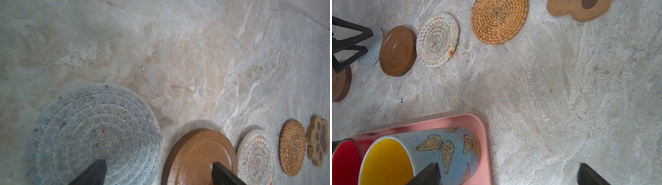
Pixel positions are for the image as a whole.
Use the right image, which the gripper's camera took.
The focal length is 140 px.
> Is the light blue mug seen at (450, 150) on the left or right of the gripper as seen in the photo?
Left.
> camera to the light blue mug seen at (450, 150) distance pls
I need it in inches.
Roughly 6.8 inches.
